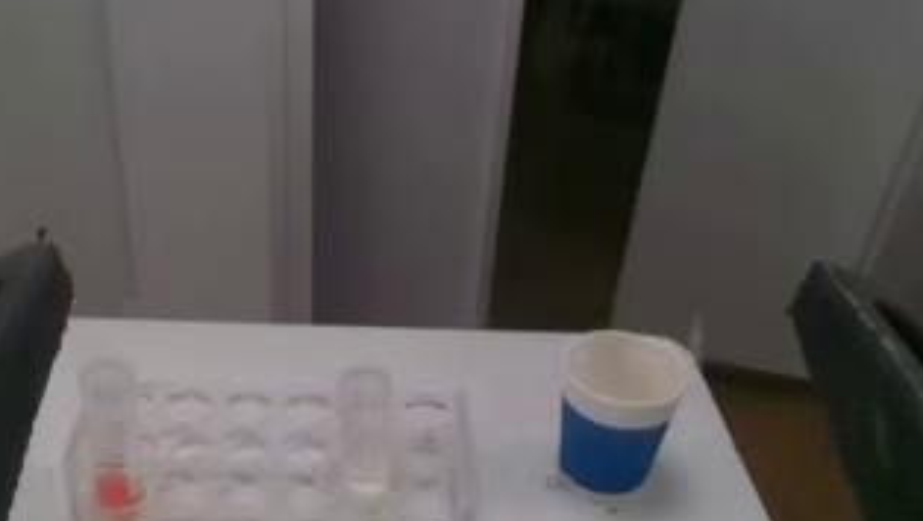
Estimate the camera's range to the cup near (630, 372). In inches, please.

23.9 inches

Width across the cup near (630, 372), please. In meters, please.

0.063 meters

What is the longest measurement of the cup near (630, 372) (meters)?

0.101 meters

